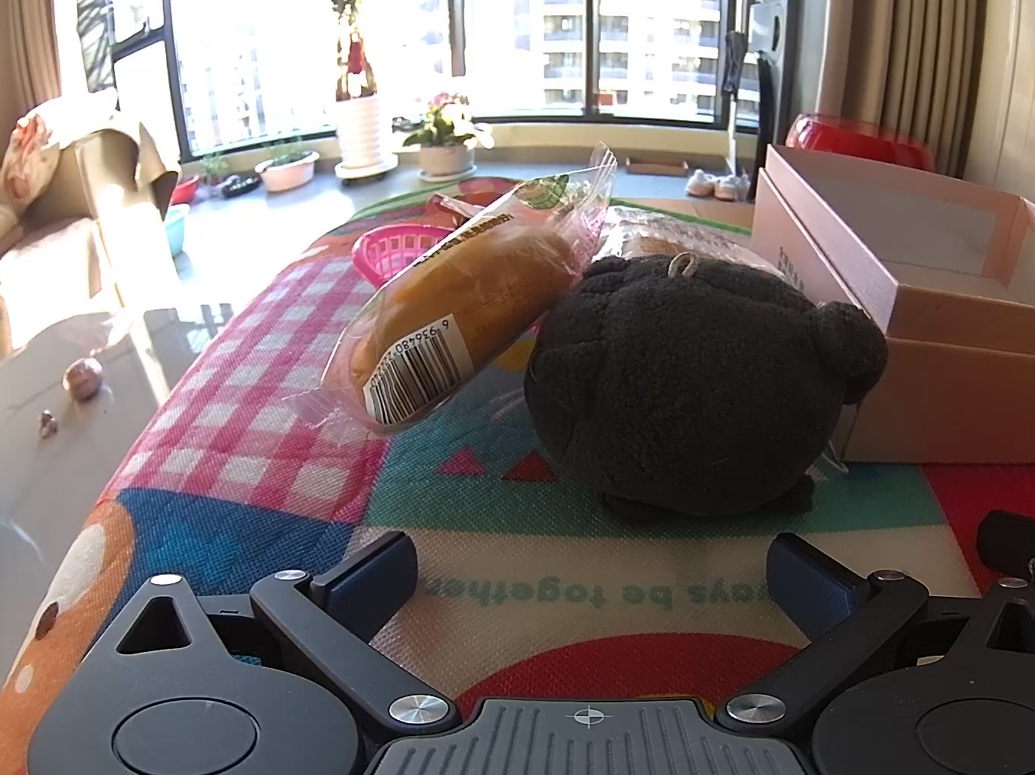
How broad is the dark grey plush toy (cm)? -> 7.9 centimeters
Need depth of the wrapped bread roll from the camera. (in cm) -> 14.1 centimeters
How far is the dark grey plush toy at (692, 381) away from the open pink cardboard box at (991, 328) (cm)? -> 10.3 centimeters
